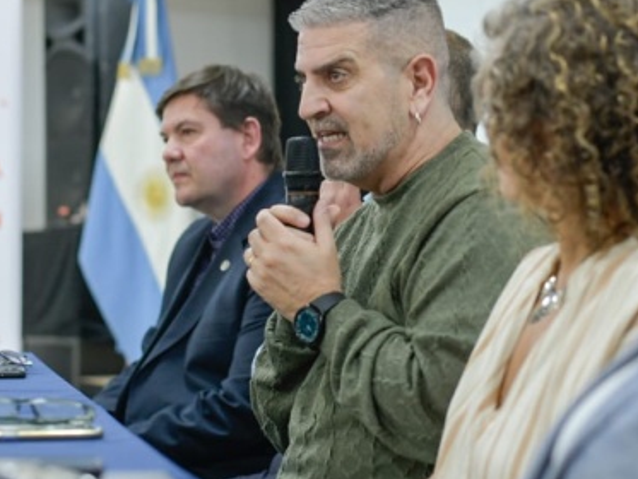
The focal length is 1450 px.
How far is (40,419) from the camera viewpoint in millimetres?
1598

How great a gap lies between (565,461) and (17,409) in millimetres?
778

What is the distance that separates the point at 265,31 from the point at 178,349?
586cm

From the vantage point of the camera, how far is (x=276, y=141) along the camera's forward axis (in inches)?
133

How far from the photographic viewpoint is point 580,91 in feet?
4.68

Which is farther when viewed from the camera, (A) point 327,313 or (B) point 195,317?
(B) point 195,317

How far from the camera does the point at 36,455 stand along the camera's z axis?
4.84 feet

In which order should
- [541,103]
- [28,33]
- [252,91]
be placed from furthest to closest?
[28,33]
[252,91]
[541,103]

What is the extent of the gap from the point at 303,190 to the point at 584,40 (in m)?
0.72

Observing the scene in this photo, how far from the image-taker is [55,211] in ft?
23.6

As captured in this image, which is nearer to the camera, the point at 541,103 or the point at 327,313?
the point at 541,103

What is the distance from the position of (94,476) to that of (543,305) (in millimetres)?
530

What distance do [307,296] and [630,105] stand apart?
0.60 m

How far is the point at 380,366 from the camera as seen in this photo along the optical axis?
5.82 feet

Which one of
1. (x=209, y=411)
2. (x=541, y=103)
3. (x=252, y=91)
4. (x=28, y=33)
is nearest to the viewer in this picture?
(x=541, y=103)

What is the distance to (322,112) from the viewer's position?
82.4 inches

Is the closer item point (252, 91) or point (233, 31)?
point (252, 91)

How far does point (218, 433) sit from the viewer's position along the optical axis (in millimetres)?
2565

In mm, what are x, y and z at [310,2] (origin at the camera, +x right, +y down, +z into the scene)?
(-13, -350, 2140)

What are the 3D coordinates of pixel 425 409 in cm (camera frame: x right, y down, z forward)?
(13, 21, 176)

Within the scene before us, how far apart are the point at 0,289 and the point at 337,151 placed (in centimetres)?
390

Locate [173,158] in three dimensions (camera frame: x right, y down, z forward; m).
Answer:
(-0.33, -0.19, 3.37)

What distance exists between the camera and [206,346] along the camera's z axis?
109 inches
